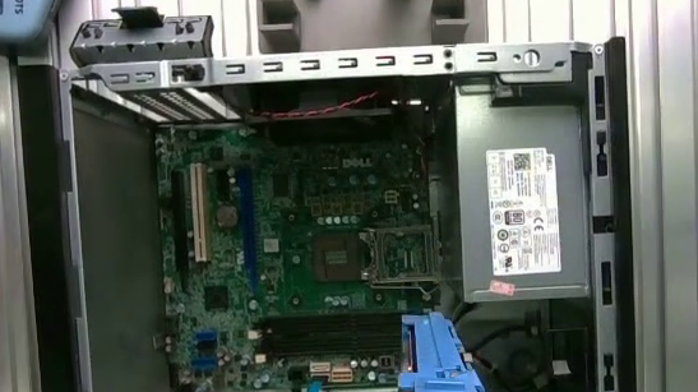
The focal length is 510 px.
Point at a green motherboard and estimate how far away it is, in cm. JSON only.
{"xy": [300, 247], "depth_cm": 44.8}
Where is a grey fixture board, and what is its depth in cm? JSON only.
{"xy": [351, 10], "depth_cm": 45.5}
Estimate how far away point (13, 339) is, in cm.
46.8
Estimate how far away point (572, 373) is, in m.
0.318
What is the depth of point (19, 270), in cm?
46.5
